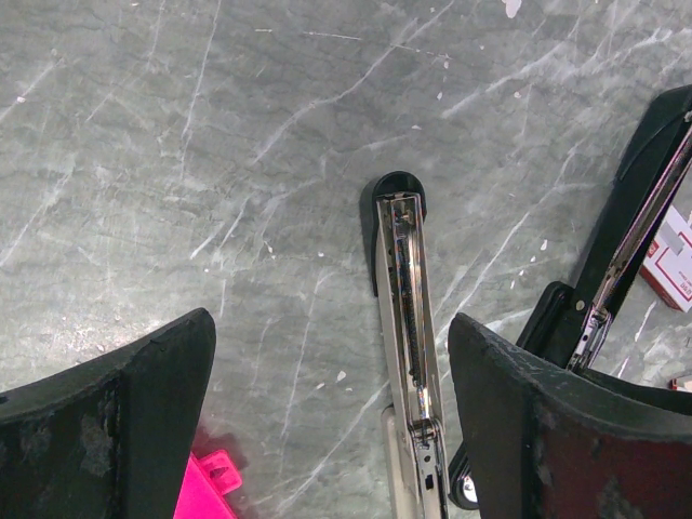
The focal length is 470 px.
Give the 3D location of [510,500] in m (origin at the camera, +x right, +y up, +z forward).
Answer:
(0.033, -0.048, 0.091)

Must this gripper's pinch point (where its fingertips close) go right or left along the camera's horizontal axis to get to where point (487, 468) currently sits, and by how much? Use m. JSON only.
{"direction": "right", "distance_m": 0.038}

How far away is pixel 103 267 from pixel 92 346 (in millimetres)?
41

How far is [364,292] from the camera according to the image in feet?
0.851

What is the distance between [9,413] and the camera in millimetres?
66

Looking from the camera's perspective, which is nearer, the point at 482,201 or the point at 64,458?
the point at 64,458

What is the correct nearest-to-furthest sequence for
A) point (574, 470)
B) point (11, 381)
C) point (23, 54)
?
1. point (574, 470)
2. point (23, 54)
3. point (11, 381)

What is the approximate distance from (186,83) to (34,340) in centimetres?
14.2

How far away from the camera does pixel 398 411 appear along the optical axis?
26.0 cm

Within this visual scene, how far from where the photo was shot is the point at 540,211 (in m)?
0.276

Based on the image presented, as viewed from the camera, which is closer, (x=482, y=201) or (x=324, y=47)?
(x=324, y=47)

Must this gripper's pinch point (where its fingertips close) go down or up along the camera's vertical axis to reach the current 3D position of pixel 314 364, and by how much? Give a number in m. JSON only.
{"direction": "down", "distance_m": 0.040}

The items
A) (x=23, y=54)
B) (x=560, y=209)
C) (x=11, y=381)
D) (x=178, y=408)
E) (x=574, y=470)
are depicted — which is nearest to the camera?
(x=574, y=470)

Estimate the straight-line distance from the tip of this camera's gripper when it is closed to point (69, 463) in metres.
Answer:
0.087

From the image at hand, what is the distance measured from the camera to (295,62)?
0.741 feet

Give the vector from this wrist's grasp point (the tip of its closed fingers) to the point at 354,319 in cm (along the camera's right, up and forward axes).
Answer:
(1.0, -1.5, 11.2)

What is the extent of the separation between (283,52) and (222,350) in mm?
153

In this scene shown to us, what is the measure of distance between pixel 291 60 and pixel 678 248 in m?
0.263

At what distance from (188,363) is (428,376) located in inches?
6.12

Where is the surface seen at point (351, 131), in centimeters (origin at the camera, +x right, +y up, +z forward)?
(0.3, 6.6, 23.9)

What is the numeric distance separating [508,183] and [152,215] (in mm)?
192

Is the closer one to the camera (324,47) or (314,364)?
(324,47)

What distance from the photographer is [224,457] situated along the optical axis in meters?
0.249

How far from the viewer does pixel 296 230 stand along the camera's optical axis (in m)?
0.243

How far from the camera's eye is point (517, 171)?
26.7 cm

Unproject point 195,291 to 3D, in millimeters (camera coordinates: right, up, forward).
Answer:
(-76, -16, 237)

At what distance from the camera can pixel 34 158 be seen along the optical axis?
0.208 meters
